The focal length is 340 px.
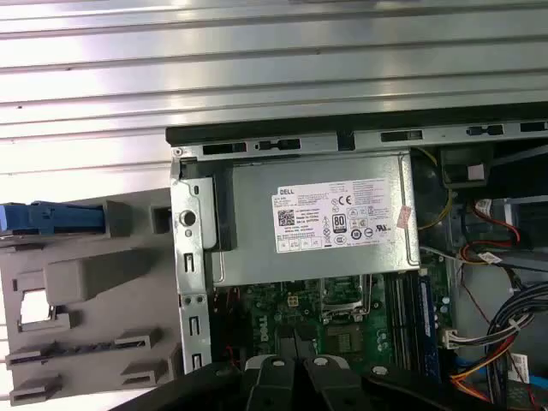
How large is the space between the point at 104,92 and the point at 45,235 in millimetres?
200

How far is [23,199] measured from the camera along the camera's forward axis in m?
0.38

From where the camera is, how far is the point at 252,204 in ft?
0.72

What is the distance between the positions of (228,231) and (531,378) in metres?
0.32

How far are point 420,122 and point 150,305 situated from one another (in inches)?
12.38

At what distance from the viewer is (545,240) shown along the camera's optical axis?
0.26m

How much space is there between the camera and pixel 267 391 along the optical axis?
0.09 m

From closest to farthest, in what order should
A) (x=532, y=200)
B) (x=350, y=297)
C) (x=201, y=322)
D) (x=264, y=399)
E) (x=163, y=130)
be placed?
(x=264, y=399) < (x=201, y=322) < (x=532, y=200) < (x=350, y=297) < (x=163, y=130)

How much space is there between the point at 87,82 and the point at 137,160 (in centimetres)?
10.7

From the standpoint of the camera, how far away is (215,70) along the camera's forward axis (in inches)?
15.18

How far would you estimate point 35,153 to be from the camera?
1.238ft

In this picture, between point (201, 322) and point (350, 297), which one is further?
point (350, 297)

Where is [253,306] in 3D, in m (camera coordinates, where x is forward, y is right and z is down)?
(0.356, -0.019, 0.102)

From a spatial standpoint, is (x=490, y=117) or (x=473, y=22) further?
(x=473, y=22)

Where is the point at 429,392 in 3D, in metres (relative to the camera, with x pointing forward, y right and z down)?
(0.093, 0.044, 0.051)

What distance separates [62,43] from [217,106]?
0.19m

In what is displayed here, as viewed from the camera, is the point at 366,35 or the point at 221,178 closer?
the point at 221,178

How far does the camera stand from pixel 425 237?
0.37m

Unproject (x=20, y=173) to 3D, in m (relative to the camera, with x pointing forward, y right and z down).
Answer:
(0.376, -0.282, -0.040)

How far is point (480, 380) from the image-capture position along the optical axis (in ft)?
1.06

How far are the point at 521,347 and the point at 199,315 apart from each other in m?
0.38

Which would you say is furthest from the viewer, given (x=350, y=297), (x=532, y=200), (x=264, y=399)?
(x=350, y=297)

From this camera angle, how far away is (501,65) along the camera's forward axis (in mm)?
396
